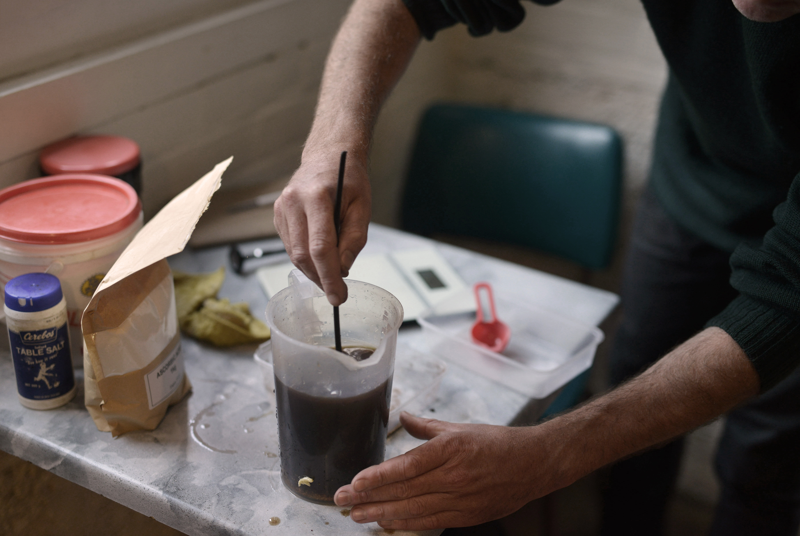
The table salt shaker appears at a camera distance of 85.5 centimetres.
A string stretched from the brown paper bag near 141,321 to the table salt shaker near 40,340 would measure 9.1 centimetres.
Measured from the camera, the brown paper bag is 85.1 centimetres away.
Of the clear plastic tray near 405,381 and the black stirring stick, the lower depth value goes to the black stirring stick.
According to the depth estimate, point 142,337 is 85.4 centimetres from the camera.
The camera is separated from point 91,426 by 89.0 centimetres.
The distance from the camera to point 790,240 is 85.8 centimetres.
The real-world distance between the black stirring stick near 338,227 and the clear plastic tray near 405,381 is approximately 22.6 centimetres.
